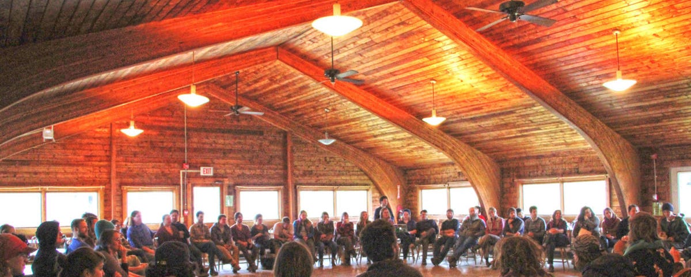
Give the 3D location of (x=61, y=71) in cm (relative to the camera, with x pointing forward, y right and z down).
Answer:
(661, -293, -69)

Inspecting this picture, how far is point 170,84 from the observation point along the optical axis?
431 inches

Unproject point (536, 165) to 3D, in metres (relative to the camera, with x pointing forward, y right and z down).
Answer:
(14.24, 4.25, 0.60)

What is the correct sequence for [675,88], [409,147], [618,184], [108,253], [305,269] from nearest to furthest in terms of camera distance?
[305,269], [108,253], [675,88], [618,184], [409,147]

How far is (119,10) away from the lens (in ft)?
19.9

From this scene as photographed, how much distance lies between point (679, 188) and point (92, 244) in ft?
35.1

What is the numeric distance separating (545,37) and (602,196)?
220 inches

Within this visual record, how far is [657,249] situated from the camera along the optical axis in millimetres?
3727

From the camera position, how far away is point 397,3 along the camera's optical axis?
28.7ft

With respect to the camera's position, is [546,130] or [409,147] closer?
[546,130]

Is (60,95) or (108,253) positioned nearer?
(108,253)

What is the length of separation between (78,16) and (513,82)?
6534mm

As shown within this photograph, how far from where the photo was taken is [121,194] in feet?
46.5

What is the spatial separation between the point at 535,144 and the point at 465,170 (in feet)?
5.86

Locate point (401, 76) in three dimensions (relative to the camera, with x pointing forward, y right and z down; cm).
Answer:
(1162, 101, -112)

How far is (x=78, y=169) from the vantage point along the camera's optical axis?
542 inches

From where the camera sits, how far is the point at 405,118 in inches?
534

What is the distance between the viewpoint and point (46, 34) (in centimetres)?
609

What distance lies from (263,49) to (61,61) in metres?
5.25

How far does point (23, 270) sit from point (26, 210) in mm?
10198

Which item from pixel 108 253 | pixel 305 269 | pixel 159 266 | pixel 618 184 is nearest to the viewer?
pixel 305 269

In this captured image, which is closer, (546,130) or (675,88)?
(675,88)

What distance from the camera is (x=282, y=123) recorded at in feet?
51.2
